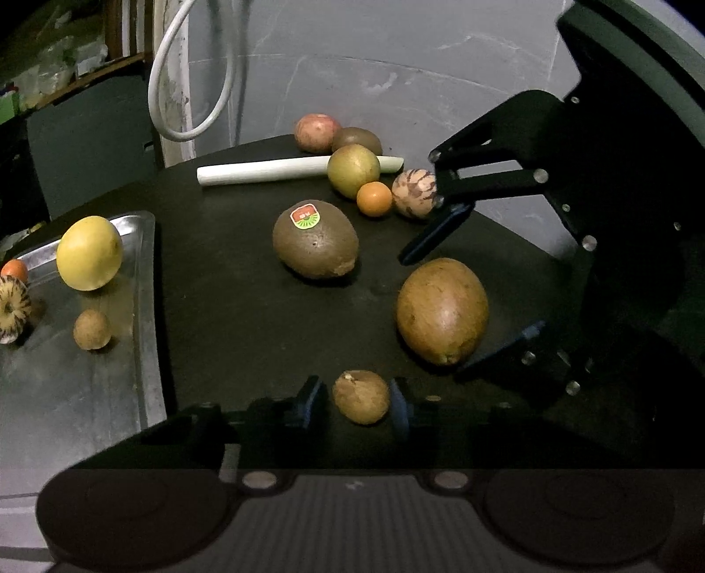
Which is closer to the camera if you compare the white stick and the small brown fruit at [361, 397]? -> the small brown fruit
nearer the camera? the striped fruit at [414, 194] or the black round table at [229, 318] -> the black round table
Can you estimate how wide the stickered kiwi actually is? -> 0.061 m
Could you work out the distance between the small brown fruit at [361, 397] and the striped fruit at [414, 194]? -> 0.203 m
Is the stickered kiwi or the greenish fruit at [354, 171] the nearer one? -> the stickered kiwi
